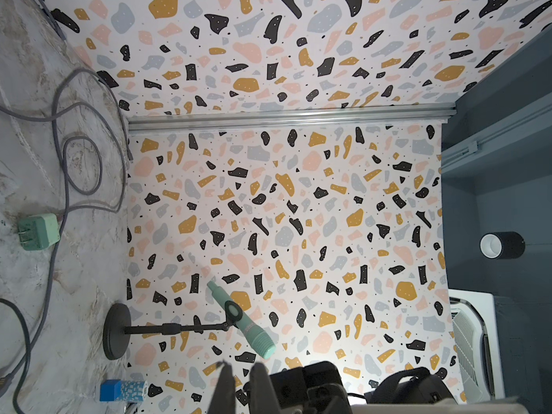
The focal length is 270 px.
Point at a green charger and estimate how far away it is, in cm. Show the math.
Position in the image: (40, 231)
Edges: (36, 215), (41, 250)
Apparent span = sqrt((41 - 36)^2 + (250 - 215)^2) = 35 px
Physical span ≈ 4.5 cm
Depth = focal length * physical span / apparent span = 270 * 4.5 / 35 = 34.7 cm
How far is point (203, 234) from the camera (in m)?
0.776
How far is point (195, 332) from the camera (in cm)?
75.9
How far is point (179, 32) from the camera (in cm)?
49.8
